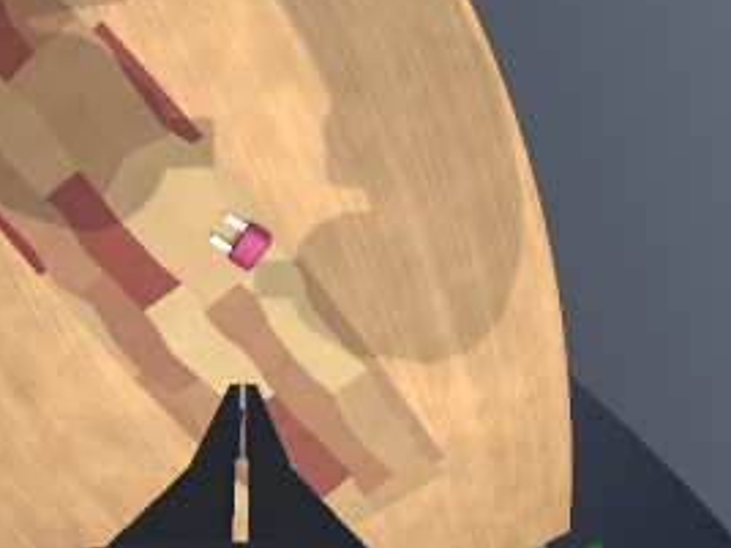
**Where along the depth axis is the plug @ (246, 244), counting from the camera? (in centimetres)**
36.7 cm.

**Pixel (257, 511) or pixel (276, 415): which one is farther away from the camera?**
Pixel (276, 415).

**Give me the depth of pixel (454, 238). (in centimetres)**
42.9 cm.

